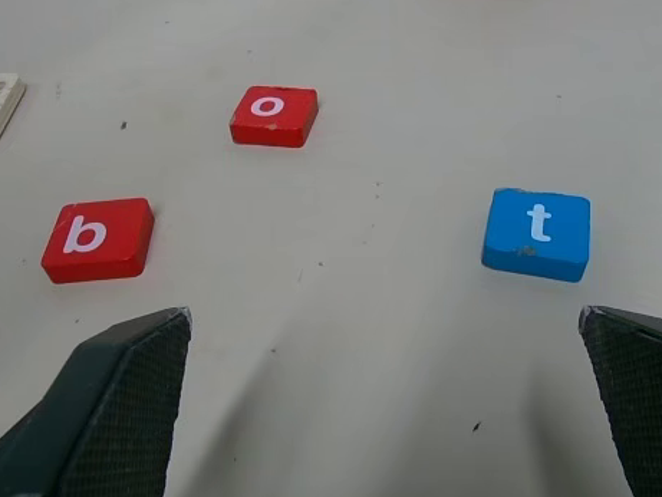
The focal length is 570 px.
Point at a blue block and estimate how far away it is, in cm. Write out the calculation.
Pixel: (536, 236)
Opposite edges: (487, 226), (590, 241)
Apparent span = √((590 - 487)² + (241 - 226)²) = 104 px
Actual span ≈ 3.0 cm
Depth = focal length · actual span / apparent span = 570 · 3.0 / 104 = 16.4 cm
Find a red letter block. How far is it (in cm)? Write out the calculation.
Pixel: (99, 239)
Opposite edges: (47, 245), (149, 236)
Apparent span = √((149 - 47)² + (245 - 236)²) = 102 px
Actual span ≈ 3.3 cm
Depth = focal length · actual span / apparent span = 570 · 3.3 / 102 = 18.4 cm
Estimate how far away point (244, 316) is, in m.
0.172
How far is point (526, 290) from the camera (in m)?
0.169
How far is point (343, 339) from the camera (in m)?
0.163
